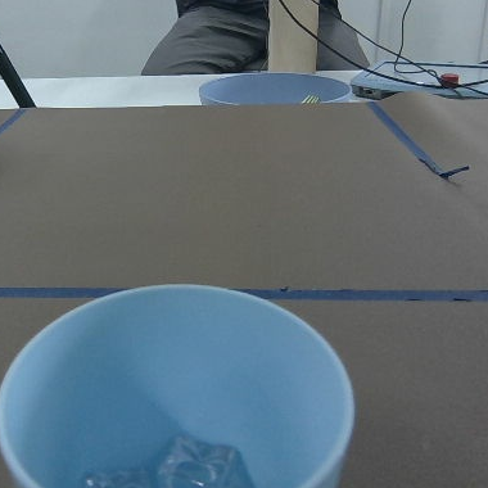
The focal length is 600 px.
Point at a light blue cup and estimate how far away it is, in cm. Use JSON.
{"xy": [147, 365], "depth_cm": 17.2}
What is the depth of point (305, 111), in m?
0.65
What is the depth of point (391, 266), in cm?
34.2
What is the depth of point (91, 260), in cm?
36.2
